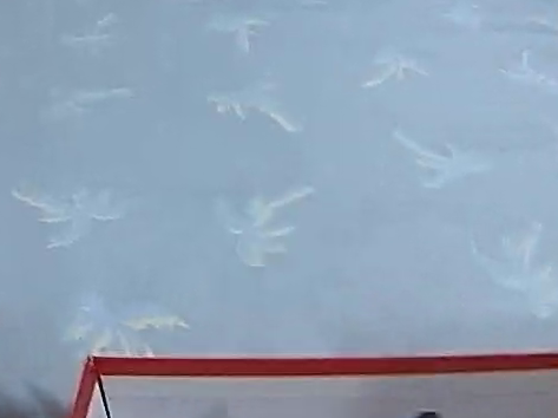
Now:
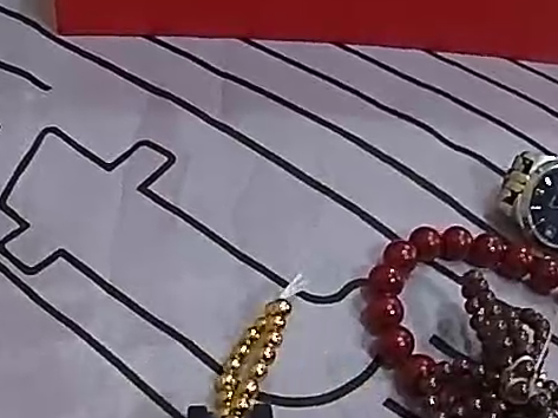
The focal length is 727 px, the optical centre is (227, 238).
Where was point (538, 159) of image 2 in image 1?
out of view
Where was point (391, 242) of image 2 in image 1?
out of view
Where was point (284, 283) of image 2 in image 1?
out of view
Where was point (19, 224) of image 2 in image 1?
out of view
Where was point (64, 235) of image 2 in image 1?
out of view
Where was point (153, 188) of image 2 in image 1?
out of view
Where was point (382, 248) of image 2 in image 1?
out of view
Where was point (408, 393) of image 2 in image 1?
out of view
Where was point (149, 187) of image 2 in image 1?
out of view
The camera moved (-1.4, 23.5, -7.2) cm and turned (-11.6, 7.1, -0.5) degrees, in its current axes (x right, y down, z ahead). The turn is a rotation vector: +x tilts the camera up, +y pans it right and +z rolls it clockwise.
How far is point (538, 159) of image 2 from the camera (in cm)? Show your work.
In image 1: out of view, so can't triangulate
Estimated depth ≈ 16.4 cm
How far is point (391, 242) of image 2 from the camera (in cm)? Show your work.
In image 1: out of view, so can't triangulate
Estimated depth ≈ 15.9 cm
